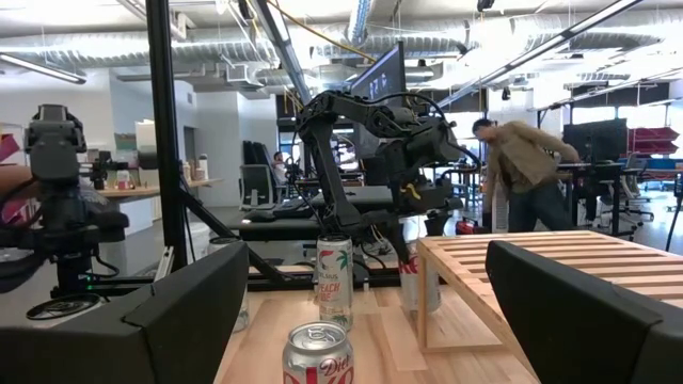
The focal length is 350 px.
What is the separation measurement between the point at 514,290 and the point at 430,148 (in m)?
0.474

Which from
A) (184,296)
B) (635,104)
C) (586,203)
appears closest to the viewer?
(184,296)

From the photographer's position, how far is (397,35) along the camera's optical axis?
4.169 m

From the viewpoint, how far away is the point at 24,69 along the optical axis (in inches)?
177.24

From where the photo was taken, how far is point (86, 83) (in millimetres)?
4597

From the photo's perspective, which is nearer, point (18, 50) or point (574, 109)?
point (18, 50)

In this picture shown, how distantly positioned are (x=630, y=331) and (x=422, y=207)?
512 mm

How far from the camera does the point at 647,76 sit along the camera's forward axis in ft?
15.429

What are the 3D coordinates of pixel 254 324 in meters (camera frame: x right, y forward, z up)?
(-0.140, 0.572, -0.218)

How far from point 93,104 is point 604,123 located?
616.3 cm

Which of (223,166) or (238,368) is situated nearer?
(238,368)

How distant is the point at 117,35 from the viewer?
4039 mm

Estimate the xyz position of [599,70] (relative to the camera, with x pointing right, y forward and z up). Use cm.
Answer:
(376.9, 491.2, 178.2)

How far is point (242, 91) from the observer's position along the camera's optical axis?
5.177 metres

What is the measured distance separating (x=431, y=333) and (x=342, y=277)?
0.163 metres

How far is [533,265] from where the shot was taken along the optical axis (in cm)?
8.5

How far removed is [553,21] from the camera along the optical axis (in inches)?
151.86
